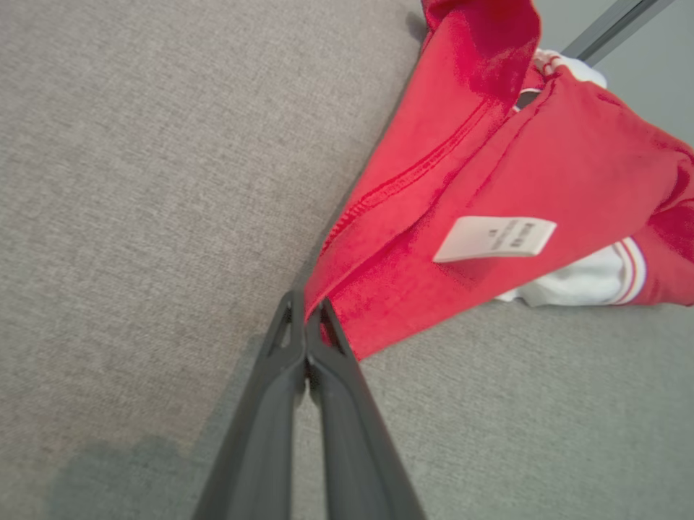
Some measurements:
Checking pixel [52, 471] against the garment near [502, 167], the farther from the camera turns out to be the garment near [502, 167].
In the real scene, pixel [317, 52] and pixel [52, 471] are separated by 224 mm, point to point.
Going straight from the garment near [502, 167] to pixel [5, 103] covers 219 mm.
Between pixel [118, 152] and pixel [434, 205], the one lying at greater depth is pixel [434, 205].
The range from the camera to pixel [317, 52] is 202 mm.
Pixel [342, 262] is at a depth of 125 mm.
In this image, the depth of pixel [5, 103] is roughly 116 mm.
